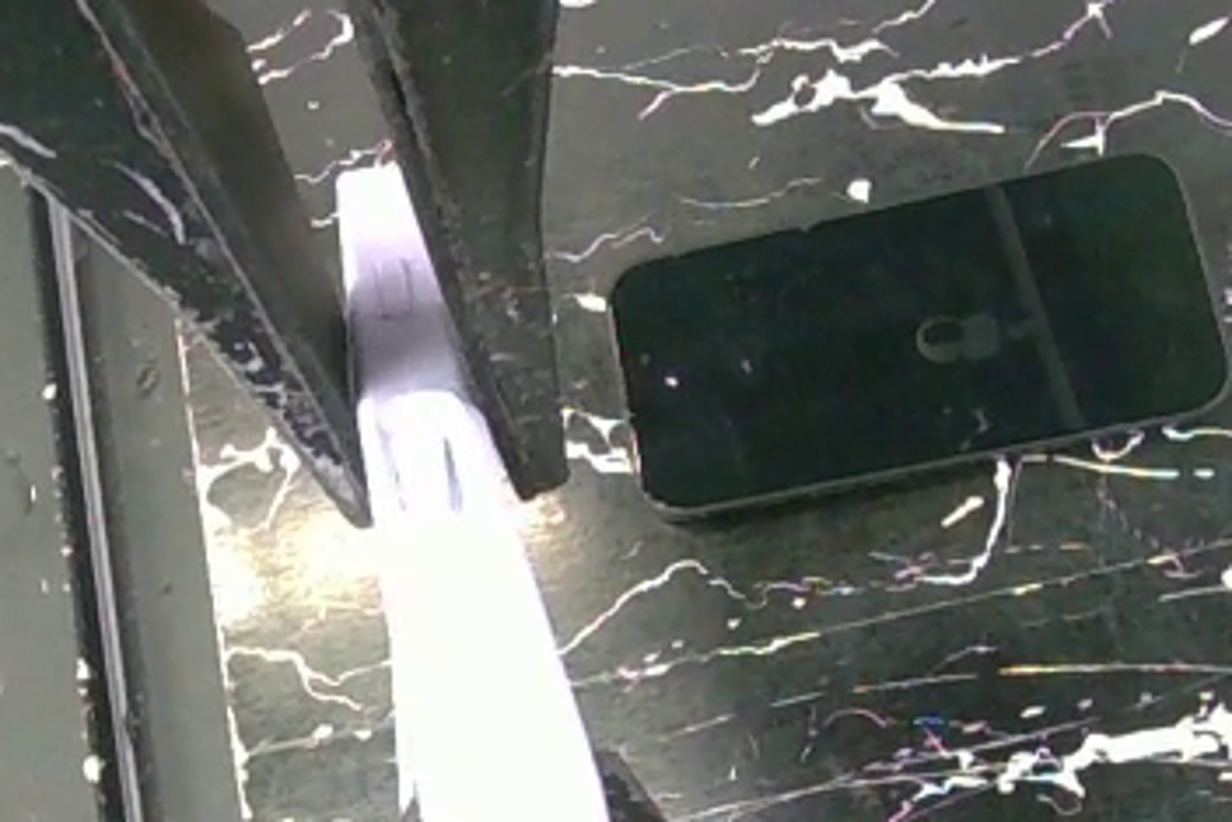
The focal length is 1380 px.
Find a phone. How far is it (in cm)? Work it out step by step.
Location: (1037, 309)
Opposite edges: (627, 403), (1204, 274)
Size in pixels = sqrt((1204 - 627)^2 + (403 - 274)^2) = 591 px
Real size ≈ 14.4 cm
Depth = focal length * real size / size in pixels = 1380 * 14.4 / 591 = 33.6 cm
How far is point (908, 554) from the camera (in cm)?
34.0
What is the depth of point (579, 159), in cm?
38.1
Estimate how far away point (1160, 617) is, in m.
0.324
